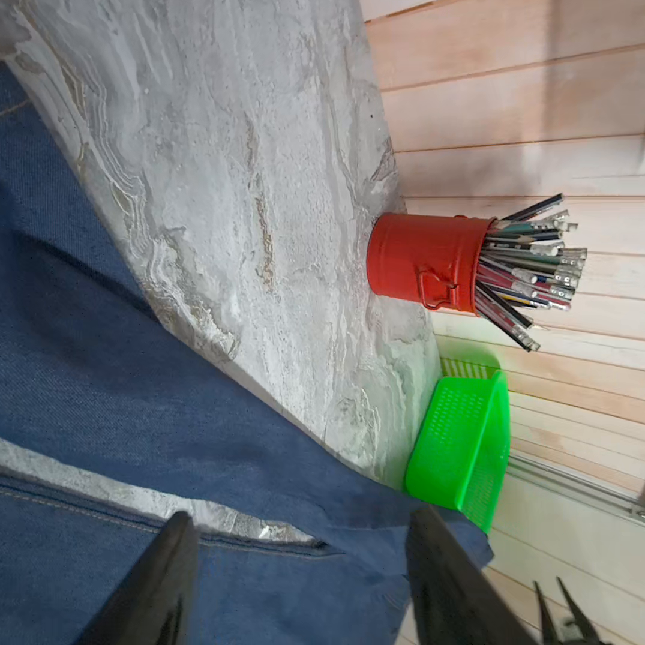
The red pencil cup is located 345 mm from the end effector's fingertips.
